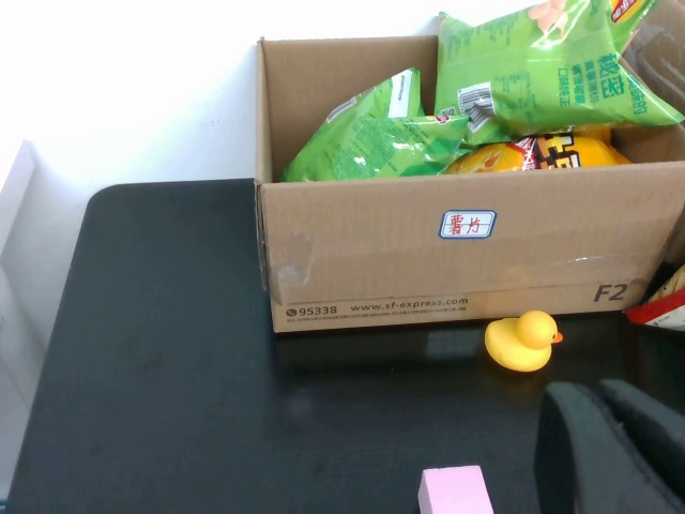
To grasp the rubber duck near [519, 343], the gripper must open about 5.4 centimetres.
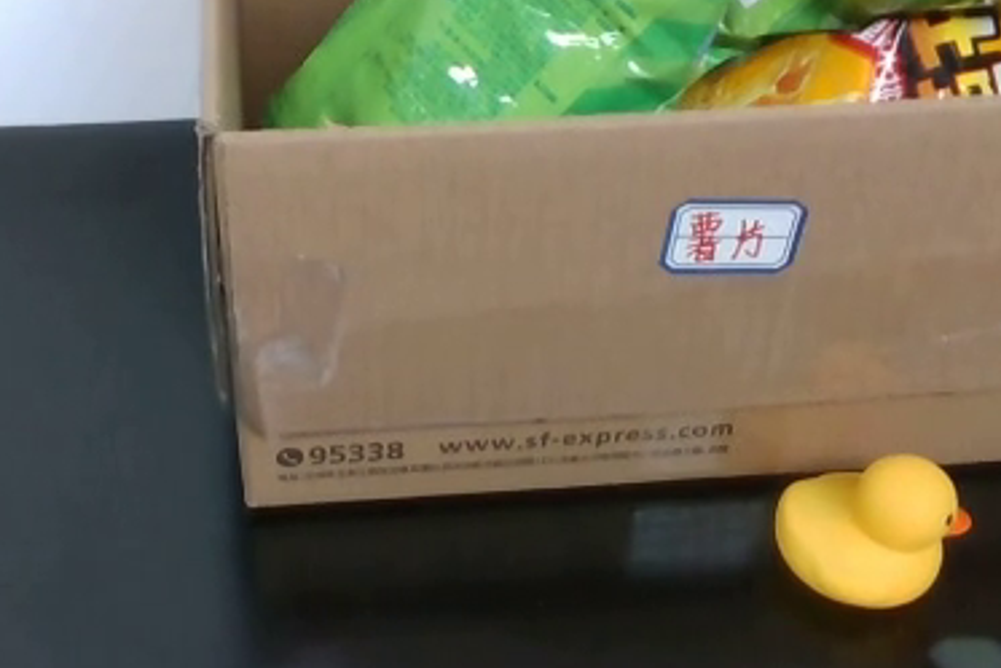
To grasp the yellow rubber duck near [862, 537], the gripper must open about 5.5 centimetres.
